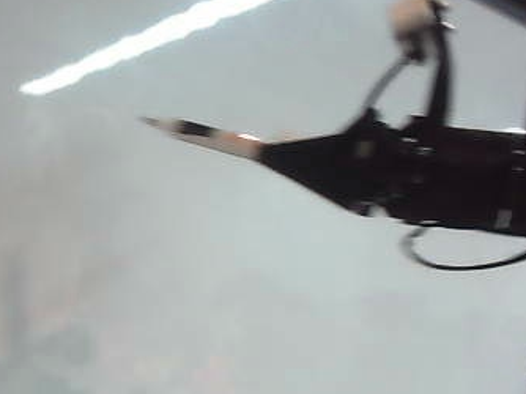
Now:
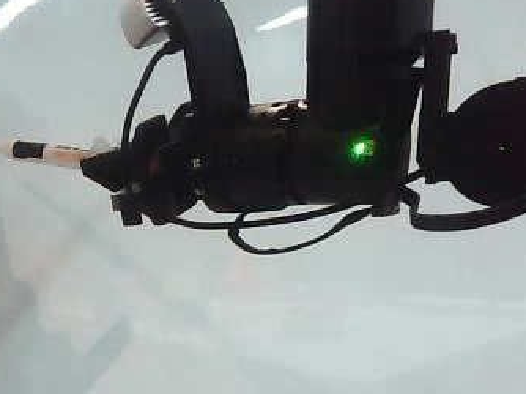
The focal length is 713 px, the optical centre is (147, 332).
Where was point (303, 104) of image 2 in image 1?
moved
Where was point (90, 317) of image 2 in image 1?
[69, 380]
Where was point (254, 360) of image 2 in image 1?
out of view
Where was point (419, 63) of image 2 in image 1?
moved
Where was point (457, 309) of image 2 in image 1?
out of view
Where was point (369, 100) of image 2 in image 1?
moved
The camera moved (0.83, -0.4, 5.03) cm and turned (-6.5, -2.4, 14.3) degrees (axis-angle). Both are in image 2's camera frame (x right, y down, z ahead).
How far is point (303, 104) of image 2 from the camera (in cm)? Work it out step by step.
In image 1: it moved, so can't triangulate
Estimated depth ≈ 38.0 cm
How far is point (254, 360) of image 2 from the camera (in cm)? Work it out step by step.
In image 1: out of view, so can't triangulate
Estimated depth ≈ 68.5 cm
